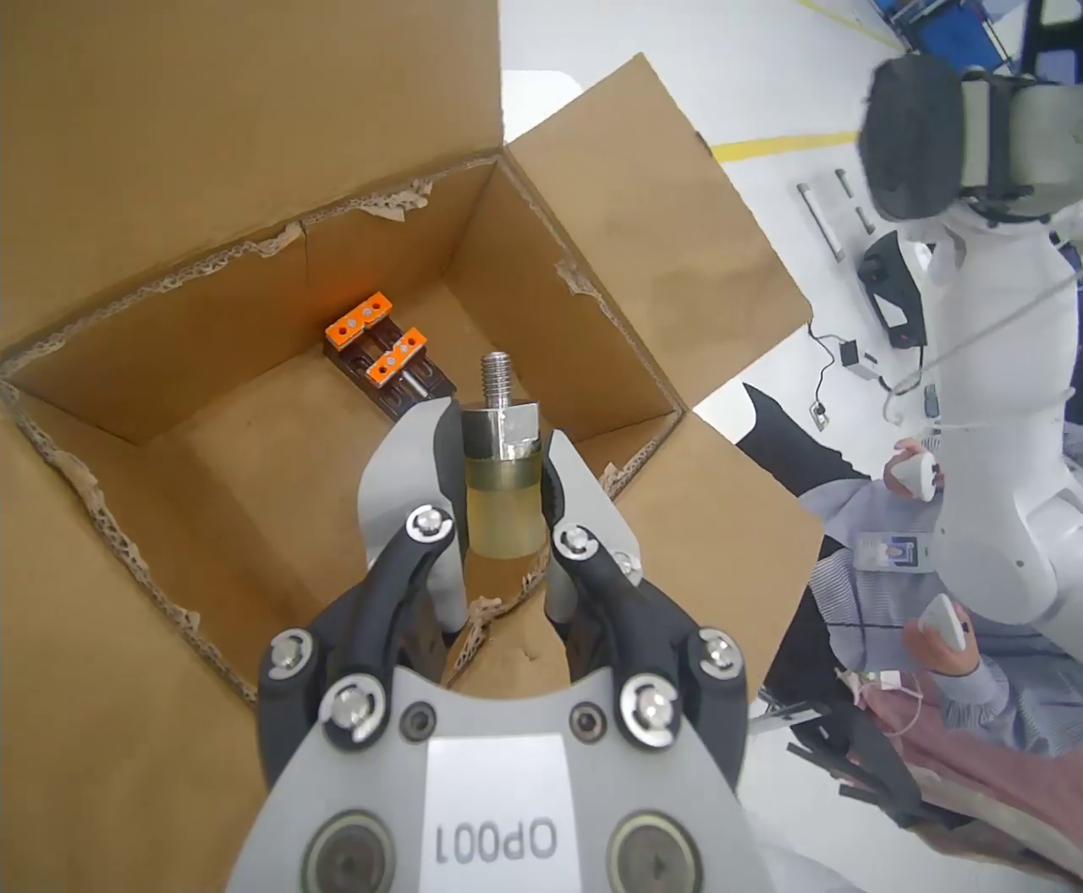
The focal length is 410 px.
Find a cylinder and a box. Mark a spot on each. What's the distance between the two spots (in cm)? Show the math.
Cylinder: at (502, 429), depth ≈ 11.8 cm
Box: at (212, 175), depth ≈ 16.6 cm
Offset in the image plane ≈ 16.9 cm
Depth offset = 16.6 − 11.8 = 4.8 cm
Total distance = √(offset in the image plane² + depth offset²) = √(16.9² + 4.8²) = 17.6 cm
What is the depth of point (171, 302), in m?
0.186
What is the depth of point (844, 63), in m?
3.187
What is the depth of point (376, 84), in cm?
19.3
